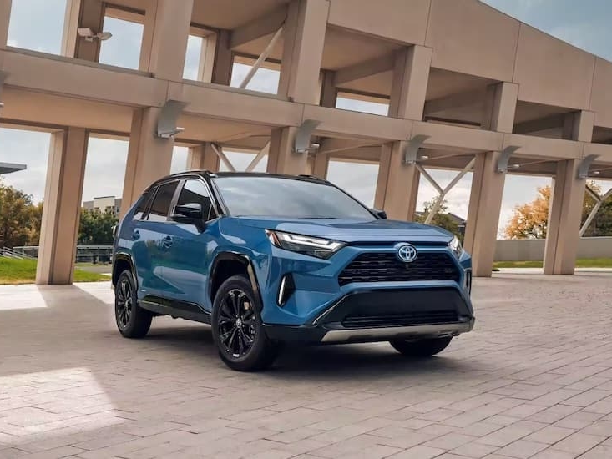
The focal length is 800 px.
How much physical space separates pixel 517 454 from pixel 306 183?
15.4ft

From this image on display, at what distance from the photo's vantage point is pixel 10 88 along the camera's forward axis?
50.4ft

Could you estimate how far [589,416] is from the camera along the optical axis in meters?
5.33

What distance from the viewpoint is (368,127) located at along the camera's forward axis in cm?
2129

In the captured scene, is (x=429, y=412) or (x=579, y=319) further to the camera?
(x=579, y=319)

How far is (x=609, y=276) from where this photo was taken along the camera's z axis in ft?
91.1

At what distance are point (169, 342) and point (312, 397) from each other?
368cm

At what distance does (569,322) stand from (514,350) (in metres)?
3.28

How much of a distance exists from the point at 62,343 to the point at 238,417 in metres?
4.37

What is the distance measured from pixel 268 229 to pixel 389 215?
15803 mm

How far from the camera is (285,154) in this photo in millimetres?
19497

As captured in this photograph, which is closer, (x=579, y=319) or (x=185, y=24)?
(x=579, y=319)

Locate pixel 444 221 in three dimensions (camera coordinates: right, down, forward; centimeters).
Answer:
(1117, -64, 6450)

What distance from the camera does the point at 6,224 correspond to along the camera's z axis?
58.0 metres

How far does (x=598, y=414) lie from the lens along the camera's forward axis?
17.7 ft

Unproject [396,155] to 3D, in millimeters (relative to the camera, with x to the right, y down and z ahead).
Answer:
(2496, -2045, 22140)

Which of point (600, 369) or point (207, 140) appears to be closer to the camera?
point (600, 369)

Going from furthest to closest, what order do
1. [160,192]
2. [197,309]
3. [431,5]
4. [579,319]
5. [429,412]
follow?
[431,5] → [579,319] → [160,192] → [197,309] → [429,412]

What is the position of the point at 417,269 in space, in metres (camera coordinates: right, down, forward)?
(0.93, 0.34, 6.68)

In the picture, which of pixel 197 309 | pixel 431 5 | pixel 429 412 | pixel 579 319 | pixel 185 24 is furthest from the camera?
pixel 431 5

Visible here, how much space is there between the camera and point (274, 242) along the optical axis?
665cm

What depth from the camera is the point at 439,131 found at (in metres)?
23.0

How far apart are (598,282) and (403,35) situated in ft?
29.6
